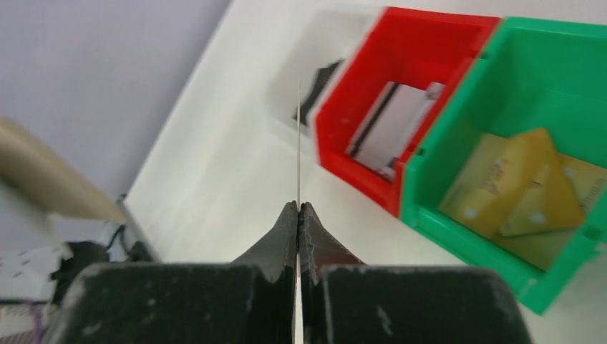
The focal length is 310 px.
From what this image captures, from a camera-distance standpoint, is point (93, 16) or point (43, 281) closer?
point (43, 281)

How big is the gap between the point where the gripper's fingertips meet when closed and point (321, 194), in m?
0.241

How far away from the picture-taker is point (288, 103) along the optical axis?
0.437m

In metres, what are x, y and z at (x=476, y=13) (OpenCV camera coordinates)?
(0.194, -0.177, 0.342)

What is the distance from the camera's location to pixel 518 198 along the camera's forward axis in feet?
0.827

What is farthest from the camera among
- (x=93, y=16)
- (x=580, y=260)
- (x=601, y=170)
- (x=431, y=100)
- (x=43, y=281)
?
(x=93, y=16)

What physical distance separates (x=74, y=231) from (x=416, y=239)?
0.819 meters

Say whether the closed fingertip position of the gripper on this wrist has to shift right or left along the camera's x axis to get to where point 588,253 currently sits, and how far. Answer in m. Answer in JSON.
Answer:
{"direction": "right", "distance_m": 0.158}

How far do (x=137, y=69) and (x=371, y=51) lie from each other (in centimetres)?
61.6

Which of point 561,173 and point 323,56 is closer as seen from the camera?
point 561,173

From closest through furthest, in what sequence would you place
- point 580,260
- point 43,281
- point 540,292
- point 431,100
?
point 580,260 < point 540,292 < point 431,100 < point 43,281

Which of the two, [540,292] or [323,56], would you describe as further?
[323,56]

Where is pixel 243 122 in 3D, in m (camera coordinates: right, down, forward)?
(-0.105, -0.091, 0.552)

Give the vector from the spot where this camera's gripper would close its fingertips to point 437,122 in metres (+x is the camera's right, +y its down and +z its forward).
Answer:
(0.108, -0.056, 0.092)

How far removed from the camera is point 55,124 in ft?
2.161

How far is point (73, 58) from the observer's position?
2.096 ft

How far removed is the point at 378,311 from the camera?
31 millimetres

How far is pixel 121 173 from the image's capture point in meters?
0.780

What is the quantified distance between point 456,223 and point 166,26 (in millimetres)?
758

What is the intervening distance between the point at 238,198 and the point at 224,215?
0.121 feet

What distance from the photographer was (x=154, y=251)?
23.31 inches

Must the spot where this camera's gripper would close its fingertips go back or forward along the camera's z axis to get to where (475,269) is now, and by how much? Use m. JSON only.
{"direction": "back", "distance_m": 0.115}

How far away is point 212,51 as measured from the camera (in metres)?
0.729

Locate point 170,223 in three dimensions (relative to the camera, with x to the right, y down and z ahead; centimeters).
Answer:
(-25.3, 9.6, 59.2)

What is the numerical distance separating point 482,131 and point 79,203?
1.060 ft

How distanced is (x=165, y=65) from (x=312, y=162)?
54.5cm

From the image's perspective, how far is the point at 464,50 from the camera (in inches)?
11.20
